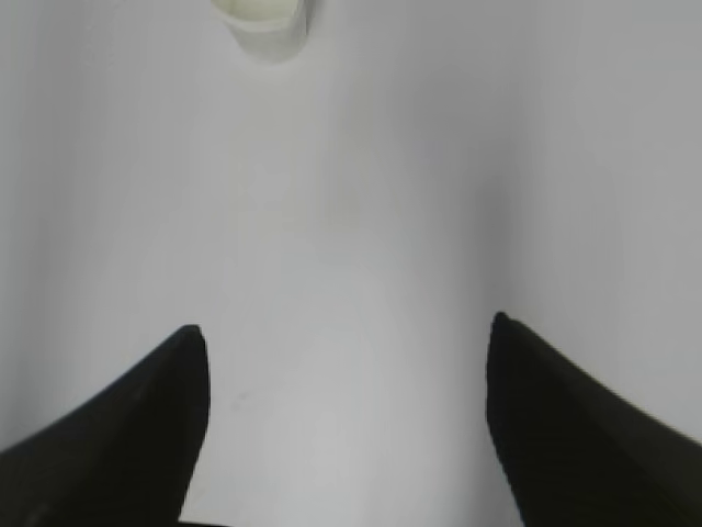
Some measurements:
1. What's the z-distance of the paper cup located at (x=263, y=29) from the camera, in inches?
About 14.4 in.
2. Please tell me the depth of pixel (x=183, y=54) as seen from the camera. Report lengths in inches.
About 16.6 in.
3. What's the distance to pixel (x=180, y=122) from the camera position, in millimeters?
About 418 mm.
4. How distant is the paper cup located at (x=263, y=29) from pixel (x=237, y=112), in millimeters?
About 73 mm.
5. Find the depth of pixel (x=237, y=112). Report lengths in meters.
About 0.417 m.
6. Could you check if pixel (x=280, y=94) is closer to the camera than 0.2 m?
No.
